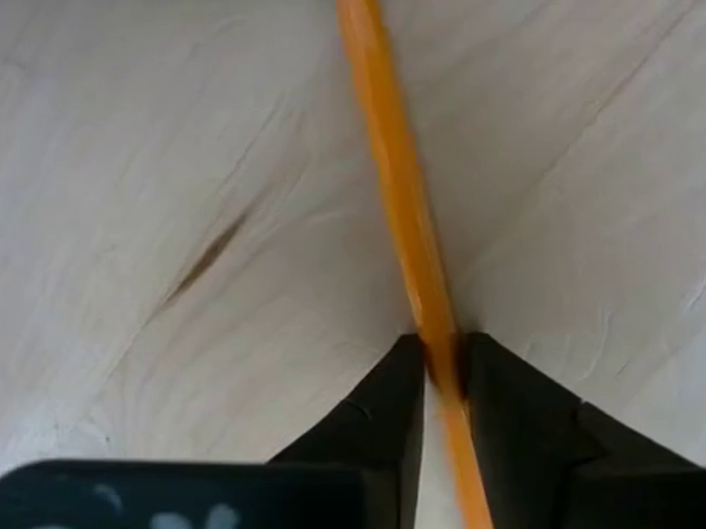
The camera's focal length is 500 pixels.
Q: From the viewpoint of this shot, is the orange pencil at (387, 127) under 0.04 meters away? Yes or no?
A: No.
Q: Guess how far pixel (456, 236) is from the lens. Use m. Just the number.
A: 0.091
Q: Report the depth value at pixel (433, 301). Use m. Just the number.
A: 0.095
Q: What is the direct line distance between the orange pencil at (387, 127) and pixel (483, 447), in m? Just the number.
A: 0.059
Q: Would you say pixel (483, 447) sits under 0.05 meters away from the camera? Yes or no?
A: No.
